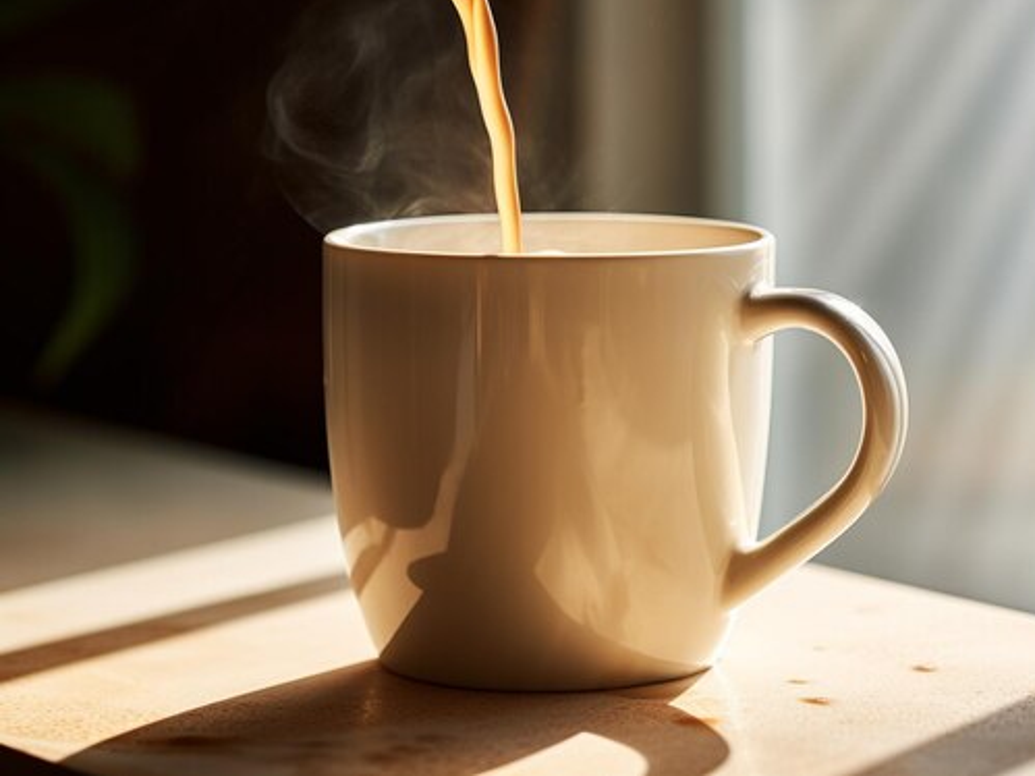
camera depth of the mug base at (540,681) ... 56.9 cm
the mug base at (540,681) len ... 6.3 cm
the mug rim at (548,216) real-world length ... 8.7 cm
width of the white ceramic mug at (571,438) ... 8.8 cm
